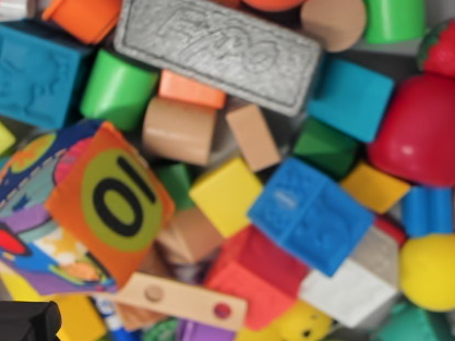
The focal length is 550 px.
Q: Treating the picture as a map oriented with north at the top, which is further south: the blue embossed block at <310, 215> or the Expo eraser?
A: the blue embossed block
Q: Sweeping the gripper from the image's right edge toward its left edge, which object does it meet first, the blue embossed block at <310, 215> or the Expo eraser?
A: the blue embossed block
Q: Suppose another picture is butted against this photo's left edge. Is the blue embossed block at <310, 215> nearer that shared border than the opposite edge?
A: no
